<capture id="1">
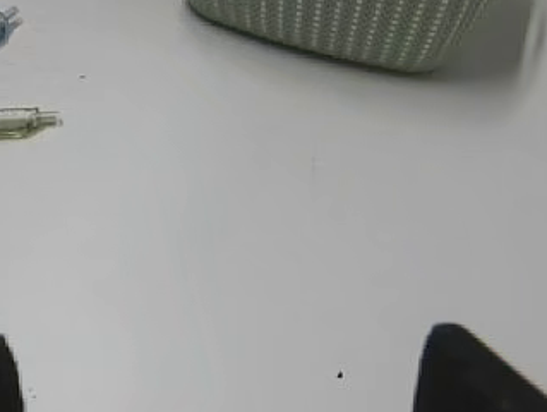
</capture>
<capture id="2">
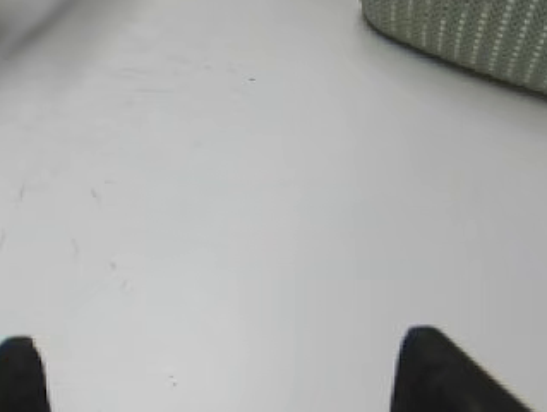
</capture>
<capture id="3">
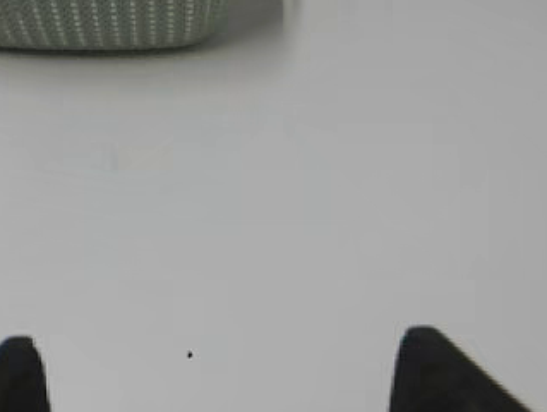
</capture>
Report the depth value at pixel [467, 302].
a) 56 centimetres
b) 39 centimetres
b
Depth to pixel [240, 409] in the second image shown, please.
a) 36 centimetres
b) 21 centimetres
a
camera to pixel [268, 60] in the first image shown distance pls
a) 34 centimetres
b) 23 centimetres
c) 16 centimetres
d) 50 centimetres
d
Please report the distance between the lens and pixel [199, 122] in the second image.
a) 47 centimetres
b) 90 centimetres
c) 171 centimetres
a
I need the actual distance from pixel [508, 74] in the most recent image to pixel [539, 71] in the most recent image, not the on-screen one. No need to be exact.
2 centimetres.
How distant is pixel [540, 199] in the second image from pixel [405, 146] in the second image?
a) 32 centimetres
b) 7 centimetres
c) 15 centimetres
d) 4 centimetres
b
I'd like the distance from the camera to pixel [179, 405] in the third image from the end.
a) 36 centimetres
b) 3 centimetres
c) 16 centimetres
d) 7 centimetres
a
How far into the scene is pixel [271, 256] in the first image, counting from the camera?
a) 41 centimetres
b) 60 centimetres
a
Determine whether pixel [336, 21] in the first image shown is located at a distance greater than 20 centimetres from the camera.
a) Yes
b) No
a
